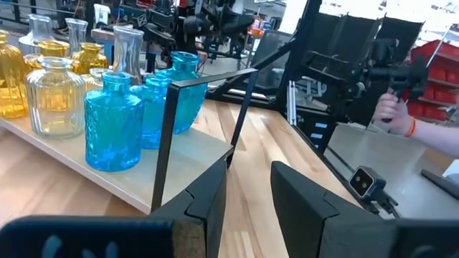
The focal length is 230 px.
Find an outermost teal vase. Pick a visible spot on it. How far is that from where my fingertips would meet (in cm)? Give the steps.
Where the fingertips would meet: at (252, 171), depth: about 11.0 cm
Outermost teal vase: at (113, 107), depth: about 25.2 cm
Ahead = object depth - fingertip depth = 25.2 - 11.0 = 14.2 cm
Right of the fingertips: about -13.8 cm
Down from the fingertips: about -4.5 cm
Straight-line distance = sqrt(ahead^2 + right^2 + down^2) = sqrt(14.2^2 + (-13.8)^2 + (-4.5)^2) = 20.3 cm
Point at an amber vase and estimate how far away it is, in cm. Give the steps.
Pixel: (13, 101)
Edges: (13, 46), (13, 117)
Apparent span = 117 - 46 = 71 px
Physical span: about 9.6 cm
Distance from the camera = focal length * physical span / apparent span = 230 * 9.6 / 71 = 31.1 cm
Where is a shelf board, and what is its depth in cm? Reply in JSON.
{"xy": [198, 149], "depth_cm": 36.4}
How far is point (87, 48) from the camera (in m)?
0.404
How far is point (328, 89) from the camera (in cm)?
86.3
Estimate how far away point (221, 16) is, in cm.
53.4
